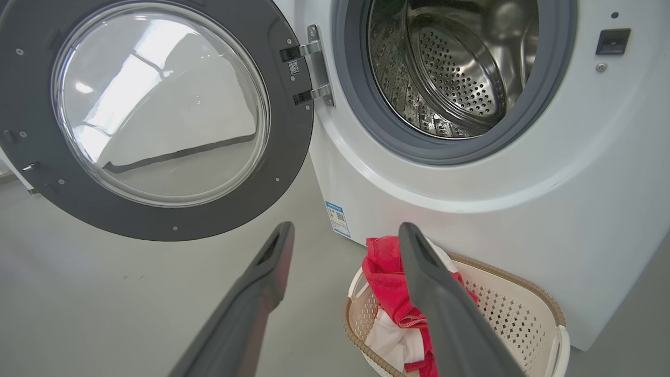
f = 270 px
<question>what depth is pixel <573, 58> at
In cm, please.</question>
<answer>24.4cm</answer>
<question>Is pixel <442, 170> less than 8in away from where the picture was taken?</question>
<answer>nope</answer>
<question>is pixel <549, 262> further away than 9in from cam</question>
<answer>yep</answer>
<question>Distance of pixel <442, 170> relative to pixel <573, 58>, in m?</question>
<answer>0.212m</answer>
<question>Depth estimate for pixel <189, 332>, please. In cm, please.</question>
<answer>60.4cm</answer>
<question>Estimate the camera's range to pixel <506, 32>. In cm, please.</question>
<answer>54.2cm</answer>
